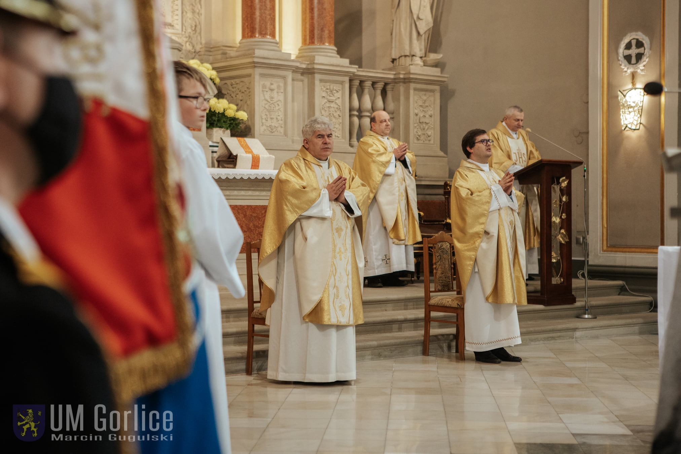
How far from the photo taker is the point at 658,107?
8555 millimetres

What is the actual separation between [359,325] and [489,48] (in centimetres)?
567

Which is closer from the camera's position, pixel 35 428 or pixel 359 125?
pixel 35 428

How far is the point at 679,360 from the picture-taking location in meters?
1.66

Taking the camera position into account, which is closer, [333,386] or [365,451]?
[365,451]

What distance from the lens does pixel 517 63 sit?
1028cm

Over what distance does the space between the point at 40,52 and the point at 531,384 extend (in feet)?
16.4

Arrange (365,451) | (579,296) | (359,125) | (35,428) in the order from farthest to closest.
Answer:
1. (359,125)
2. (579,296)
3. (365,451)
4. (35,428)

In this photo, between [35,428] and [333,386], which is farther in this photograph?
[333,386]

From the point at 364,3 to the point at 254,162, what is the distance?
14.5 ft

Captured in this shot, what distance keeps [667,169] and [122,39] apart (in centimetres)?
217

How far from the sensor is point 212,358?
1772 millimetres

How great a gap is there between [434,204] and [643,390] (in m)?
5.17

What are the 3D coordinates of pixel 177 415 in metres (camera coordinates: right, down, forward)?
(-0.30, 0.34, 1.34)

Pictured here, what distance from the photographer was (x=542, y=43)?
1002 cm

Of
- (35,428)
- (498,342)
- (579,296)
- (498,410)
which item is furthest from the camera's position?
(579,296)

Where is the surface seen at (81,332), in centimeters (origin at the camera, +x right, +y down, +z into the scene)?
(-25, 10, 69)

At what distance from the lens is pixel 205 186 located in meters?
1.87

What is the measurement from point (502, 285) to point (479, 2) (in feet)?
19.7

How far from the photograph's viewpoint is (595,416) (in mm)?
4340

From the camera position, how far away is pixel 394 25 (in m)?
10.2

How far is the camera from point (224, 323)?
6.06m

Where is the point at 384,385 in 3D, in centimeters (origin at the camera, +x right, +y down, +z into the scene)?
(31, 113, 520)
